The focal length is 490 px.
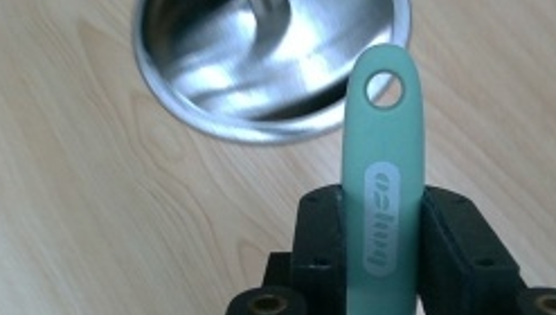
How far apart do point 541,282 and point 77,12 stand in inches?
10.82

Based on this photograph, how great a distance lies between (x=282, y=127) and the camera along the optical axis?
9.56 inches

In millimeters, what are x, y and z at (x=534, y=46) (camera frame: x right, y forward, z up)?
(133, 243, 58)

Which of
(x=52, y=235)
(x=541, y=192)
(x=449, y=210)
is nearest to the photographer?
(x=449, y=210)

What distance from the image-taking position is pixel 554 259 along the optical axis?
203 mm

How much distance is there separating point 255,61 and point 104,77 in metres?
0.079

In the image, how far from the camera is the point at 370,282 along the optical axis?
101mm

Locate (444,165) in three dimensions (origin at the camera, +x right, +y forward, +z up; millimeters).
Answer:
(80, 226, -4)

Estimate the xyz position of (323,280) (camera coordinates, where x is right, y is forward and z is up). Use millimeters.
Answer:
(7, 74, -19)

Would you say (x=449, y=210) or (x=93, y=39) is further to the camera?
(x=93, y=39)

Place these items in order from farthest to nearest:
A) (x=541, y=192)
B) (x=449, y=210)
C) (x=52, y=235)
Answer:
(x=52, y=235)
(x=541, y=192)
(x=449, y=210)

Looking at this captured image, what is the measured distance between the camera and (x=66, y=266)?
9.21 inches

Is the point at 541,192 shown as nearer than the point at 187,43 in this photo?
Yes

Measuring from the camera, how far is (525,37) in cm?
24.5

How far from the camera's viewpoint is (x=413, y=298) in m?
0.102

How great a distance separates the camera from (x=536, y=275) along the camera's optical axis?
20.2 centimetres

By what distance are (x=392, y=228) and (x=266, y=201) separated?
138 millimetres

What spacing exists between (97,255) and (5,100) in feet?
0.330

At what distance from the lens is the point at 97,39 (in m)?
0.279

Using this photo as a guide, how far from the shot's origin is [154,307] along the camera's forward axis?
0.221m

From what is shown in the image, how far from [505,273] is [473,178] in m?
0.164

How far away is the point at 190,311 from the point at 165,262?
26 millimetres
